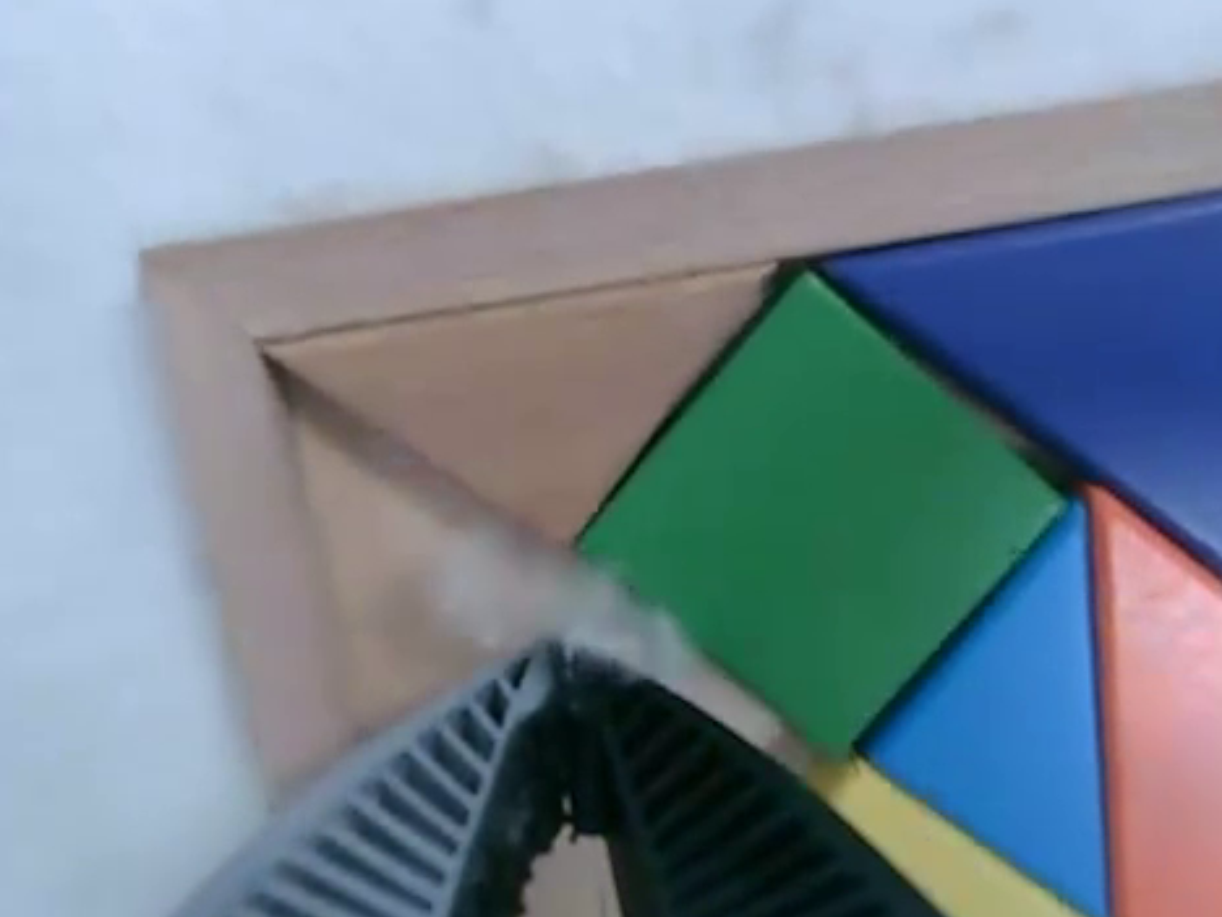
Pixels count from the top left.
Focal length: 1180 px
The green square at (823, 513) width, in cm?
3.3 cm
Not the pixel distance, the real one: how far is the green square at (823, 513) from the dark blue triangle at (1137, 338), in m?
0.031 m
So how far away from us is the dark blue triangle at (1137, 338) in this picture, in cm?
10.4 cm
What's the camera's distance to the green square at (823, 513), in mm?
107 mm
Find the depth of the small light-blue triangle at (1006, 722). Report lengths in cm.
11.4 cm
